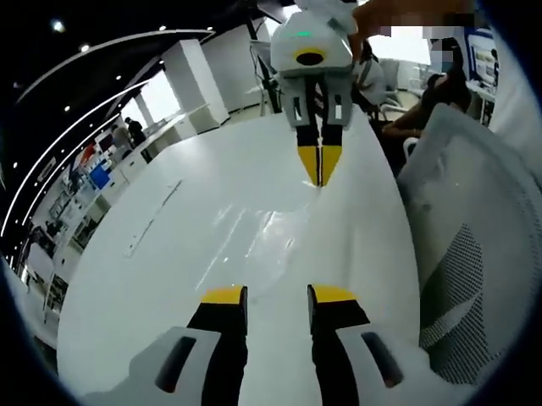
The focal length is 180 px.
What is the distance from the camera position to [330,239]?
0.238 m

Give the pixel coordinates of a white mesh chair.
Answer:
(474, 254)

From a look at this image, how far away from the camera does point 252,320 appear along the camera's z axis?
0.186 meters

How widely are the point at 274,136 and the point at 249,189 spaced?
25.4cm

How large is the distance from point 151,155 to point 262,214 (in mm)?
3544

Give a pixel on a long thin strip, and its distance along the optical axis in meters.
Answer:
(152,224), 0.403 meters

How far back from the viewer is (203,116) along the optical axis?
354.1 centimetres

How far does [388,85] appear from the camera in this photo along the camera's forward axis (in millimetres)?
1336

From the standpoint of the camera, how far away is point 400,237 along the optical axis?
0.202 meters

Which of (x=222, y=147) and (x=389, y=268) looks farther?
(x=222, y=147)

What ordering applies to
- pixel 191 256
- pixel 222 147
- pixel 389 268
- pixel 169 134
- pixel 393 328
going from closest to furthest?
pixel 393 328, pixel 389 268, pixel 191 256, pixel 222 147, pixel 169 134

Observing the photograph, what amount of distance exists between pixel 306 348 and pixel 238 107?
5.011 m

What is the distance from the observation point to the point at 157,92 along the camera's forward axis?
3.745 m

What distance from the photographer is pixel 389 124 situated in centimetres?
80.7

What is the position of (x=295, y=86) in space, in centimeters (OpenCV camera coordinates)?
(2.1, -12.6, 16.2)

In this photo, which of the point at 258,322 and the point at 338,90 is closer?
the point at 338,90

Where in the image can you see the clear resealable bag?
(258, 236)

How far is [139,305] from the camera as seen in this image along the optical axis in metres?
0.229

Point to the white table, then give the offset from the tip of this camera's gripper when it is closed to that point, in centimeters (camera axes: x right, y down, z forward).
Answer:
(152, 296), offset (-22.5, 12.1, 11.6)

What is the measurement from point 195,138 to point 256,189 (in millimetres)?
737

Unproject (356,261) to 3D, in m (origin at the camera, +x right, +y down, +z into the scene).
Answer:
(0.102, 0.073, 0.204)
